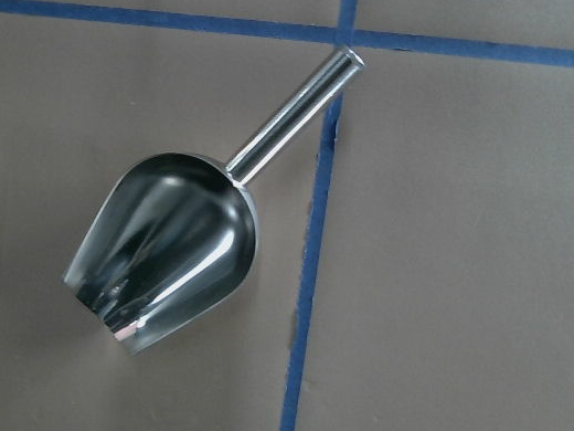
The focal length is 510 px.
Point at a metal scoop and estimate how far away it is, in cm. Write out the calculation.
Position in the image: (168, 248)
Opposite edges: (97, 313), (359, 58)
Size in the image = sqrt((359 - 97)^2 + (313 - 58)^2) = 366 px
Actual size ≈ 23.3 cm
Distance = focal length * actual size / size in the image = 510 * 23.3 / 366 = 32.5 cm
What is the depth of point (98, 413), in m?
0.370
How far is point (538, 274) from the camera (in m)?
0.318
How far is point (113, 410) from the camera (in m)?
0.368
